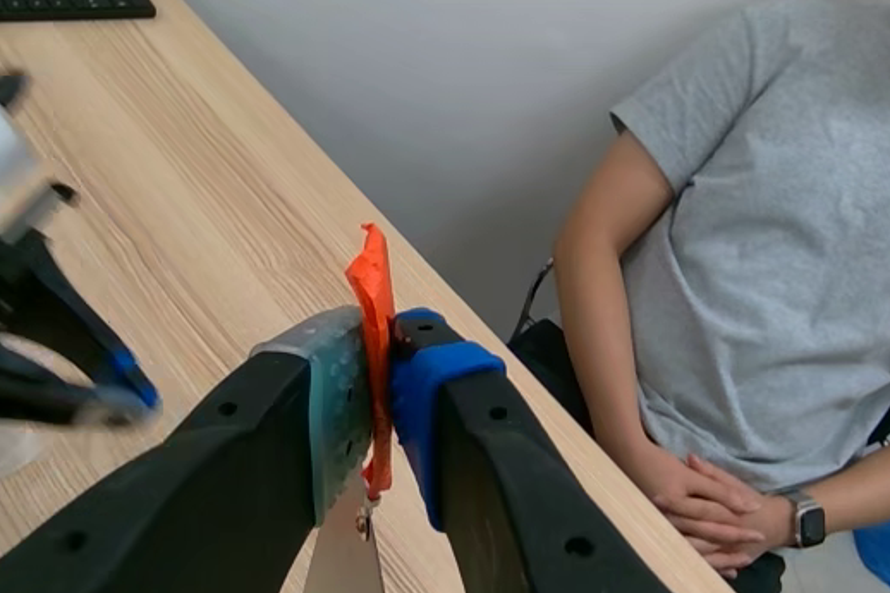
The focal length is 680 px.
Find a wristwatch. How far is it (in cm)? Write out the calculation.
Location: (810, 530)
Opposite edges: (800, 490), (814, 545)
Size in the image = sqrt((814 - 800)^2 + (545 - 490)^2) = 57 px
Real size ≈ 5.9 cm
Depth = focal length * real size / size in the image = 680 * 5.9 / 57 = 70.4 cm
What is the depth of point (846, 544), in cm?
172.1
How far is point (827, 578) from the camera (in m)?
1.625
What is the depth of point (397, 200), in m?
1.047
